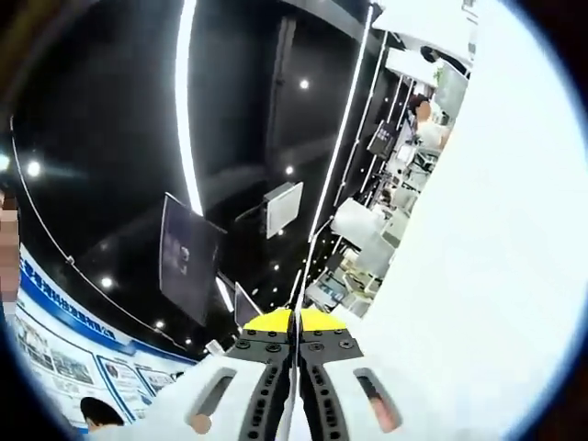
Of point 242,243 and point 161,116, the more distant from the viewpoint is point 242,243.
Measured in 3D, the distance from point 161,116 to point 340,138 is 3.69 metres.
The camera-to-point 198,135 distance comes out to 1.90 metres.
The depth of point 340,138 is 4.07 metres.
